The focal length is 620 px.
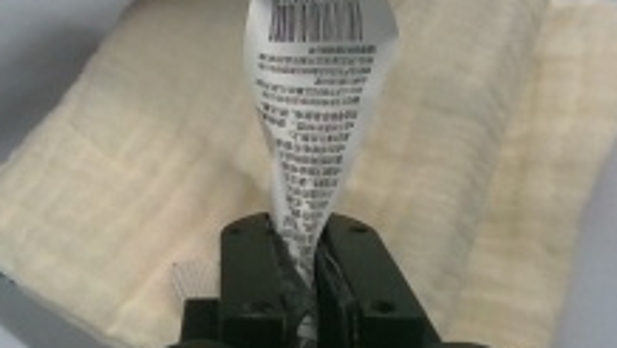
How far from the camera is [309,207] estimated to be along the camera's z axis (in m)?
0.099

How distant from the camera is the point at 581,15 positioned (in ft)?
0.624

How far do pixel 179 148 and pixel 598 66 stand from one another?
0.372 ft

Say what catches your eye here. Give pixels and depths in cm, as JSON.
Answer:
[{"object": "cloth", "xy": [208, 199], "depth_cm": 14.3}, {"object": "white care label", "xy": [318, 89], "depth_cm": 9.8}]

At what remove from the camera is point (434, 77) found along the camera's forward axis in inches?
5.88

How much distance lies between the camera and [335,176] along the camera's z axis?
0.099 metres

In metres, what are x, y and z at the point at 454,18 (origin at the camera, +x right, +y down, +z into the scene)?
(0.034, -0.037, 0.155)

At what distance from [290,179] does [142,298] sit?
45mm

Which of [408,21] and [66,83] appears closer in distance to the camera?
[408,21]

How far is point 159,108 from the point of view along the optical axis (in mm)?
163

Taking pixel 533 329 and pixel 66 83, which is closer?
pixel 533 329

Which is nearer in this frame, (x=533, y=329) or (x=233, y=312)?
(x=233, y=312)

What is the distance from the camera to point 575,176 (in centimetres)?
15.3

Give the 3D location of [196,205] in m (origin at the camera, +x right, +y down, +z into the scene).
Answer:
(-0.026, 0.007, 0.142)

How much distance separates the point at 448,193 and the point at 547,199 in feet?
0.133

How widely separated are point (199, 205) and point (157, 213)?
10mm

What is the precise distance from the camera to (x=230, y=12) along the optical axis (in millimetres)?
176

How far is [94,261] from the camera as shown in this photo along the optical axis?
0.136 meters
